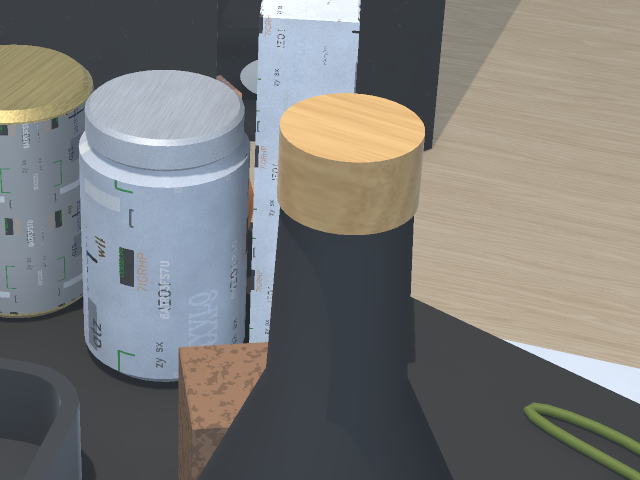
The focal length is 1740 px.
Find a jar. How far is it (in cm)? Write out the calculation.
Pixel: (163, 219)
Endpoints: (164, 70), (164, 381)
Span in the image = 381 - 70 = 311 px
Actual span ≈ 13.7 cm
Depth = focal length * actual span / span in the image = 1740 * 13.7 / 311 = 76.6 cm
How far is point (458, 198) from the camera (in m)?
2.614
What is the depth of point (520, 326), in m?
2.334
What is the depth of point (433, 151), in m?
2.734
